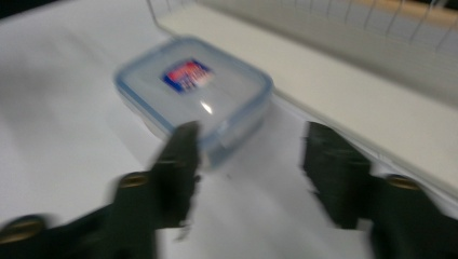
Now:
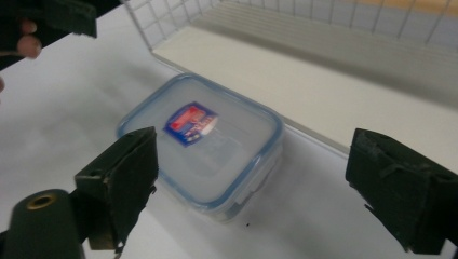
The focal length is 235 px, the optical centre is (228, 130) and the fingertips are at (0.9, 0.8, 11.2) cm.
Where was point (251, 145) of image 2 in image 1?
[240, 98]
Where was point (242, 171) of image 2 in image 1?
[230, 117]
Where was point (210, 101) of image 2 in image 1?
[207, 59]
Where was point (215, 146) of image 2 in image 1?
[207, 95]
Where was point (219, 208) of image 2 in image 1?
[207, 147]
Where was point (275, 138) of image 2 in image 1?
[264, 96]
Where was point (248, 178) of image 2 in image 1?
[236, 125]
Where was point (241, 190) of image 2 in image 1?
[228, 134]
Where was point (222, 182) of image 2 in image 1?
[210, 124]
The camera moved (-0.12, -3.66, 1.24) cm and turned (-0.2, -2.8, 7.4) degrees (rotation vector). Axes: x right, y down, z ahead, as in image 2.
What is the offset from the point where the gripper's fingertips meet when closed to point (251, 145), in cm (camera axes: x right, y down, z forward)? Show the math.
In image 1: (240, 98)
Lens distortion: small
With the camera's turn undone = (240, 98) rotated by (0.2, 2.8, -7.4) degrees = (247, 95)
Parallax in y = 95 - 145 = -50 px
Pixels from centre = 95 - 130 = -35 px
Depth = (focal length * move down - pixels from centre * move ahead) / parallax = (235 * (-3.66) - (-35) * 1.24) / (-50) = (-860.1 - (-43.4)) / (-50) = -816.7 / (-50) = 16.3 cm
Right of the camera = (x - centre x) * depth / focal length = (251 - 228) * 16.3 / 235 = 1.6 cm
Down from the camera = (y - centre y) * depth / focal length = (145 - 130) * 16.3 / 235 = 1.0 cm
From the fingertips = (right, down, depth) - fingertips = (1.6, 1.0, 16.3) - (0.9, 0.8, 11.2) = (0.7, 0.2, 5.1) cm
Between the fingers? no
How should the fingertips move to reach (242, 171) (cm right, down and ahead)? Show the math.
In image 1: (230, 117)
Lens distortion: small
With the camera's turn undone = (230, 117) rotated by (0.2, 2.8, -7.4) degrees = (240, 115)
Parallax in y = 115 - 171 = -56 px
Pixels from centre = 115 - 130 = -15 px
Depth = (focal length * move down - pixels from centre * move ahead) / parallax = (235 * (-3.66) - (-15) * 1.24) / (-56) = (-860.1 - (-18.6)) / (-56) = -841.5 / (-56) = 15.0 cm
Right of the camera = (x - centre x) * depth / focal length = (242 - 228) * 15.0 / 235 = 0.9 cm
Down from the camera = (y - centre y) * depth / focal length = (171 - 130) * 15.0 / 235 = 2.6 cm
From the fingertips = (right, down, depth) - fingertips = (0.9, 2.6, 15.0) - (0.9, 0.8, 11.2) = (0.0, 1.8, 3.8) cm
Between the fingers? no
